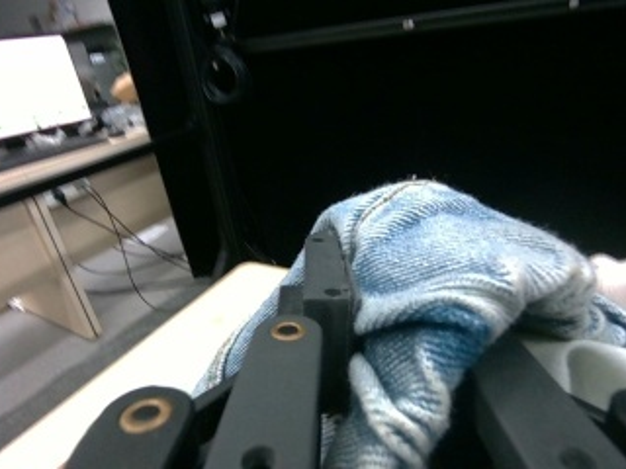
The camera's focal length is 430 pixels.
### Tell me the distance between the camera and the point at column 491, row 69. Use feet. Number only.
3.3

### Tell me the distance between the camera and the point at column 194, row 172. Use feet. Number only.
5.1

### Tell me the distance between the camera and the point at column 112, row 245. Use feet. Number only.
6.0

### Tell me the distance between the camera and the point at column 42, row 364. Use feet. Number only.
5.8

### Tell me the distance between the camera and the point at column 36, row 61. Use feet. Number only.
5.8

